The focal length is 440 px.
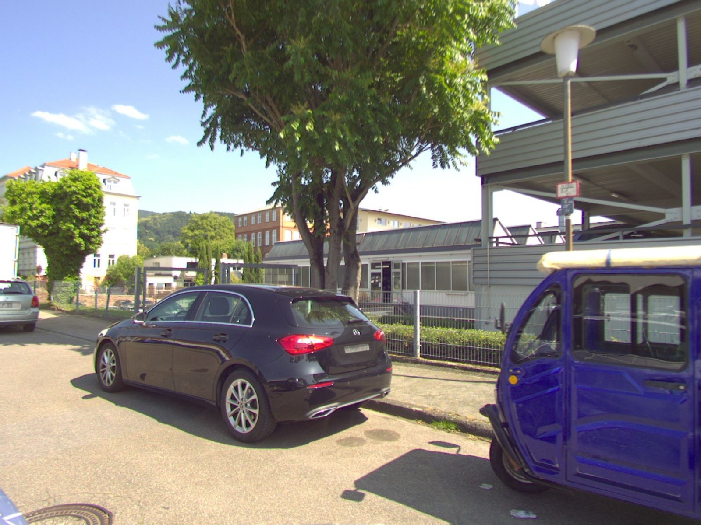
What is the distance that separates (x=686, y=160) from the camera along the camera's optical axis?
9811 mm

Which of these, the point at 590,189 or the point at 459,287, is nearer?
the point at 590,189

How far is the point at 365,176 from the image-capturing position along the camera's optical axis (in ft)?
32.8

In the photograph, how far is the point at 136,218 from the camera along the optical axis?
63719 mm

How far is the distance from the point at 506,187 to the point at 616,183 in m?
3.59

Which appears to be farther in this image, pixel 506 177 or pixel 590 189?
pixel 590 189

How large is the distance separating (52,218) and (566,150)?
18186 mm

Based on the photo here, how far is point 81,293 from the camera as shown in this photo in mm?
18273

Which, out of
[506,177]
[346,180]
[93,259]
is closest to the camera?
[346,180]

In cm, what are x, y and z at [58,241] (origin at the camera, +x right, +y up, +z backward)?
(-1161, 81, -1666)

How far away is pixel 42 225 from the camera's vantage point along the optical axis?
16.5 m

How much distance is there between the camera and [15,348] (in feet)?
33.6

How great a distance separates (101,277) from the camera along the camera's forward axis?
195 feet

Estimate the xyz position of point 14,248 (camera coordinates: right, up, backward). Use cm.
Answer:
(-1188, 50, -1476)

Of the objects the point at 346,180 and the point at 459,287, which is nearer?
the point at 346,180

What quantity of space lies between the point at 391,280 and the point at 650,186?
2186 cm

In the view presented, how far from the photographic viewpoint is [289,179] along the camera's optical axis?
10.1m

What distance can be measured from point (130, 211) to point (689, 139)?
66610mm

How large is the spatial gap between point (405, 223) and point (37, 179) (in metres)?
56.2

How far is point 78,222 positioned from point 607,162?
18.1 metres

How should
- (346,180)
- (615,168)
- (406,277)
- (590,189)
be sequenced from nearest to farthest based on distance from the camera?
1. (346,180)
2. (615,168)
3. (590,189)
4. (406,277)

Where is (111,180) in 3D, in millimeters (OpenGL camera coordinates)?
(-35728, 11939, -63219)

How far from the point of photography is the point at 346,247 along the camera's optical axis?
471 inches
